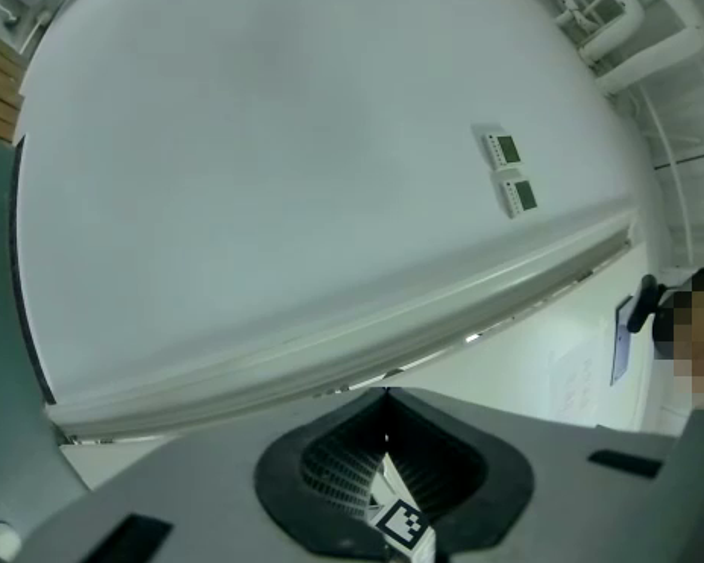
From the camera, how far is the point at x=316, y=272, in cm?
Roughly 41.0 cm from the viewpoint.

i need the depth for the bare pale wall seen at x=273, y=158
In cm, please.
Its depth is about 39.6 cm.

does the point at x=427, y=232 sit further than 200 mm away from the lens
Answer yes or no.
yes

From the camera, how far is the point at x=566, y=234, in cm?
That's 43.6 cm.

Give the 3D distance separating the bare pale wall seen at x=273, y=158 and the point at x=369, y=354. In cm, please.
Best guess: 40.8 cm.

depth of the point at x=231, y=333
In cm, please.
The camera is 40.4 cm from the point at x=231, y=333.

